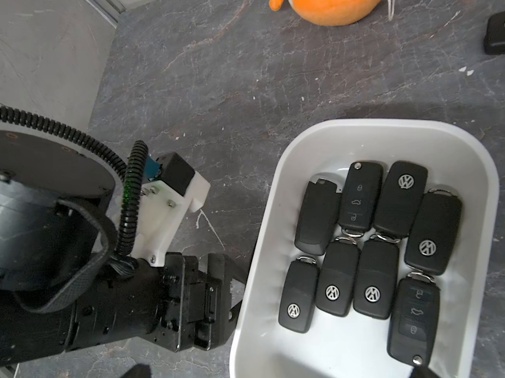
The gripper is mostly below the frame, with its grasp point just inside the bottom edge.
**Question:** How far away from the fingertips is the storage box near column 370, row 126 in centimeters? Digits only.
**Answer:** 18.4

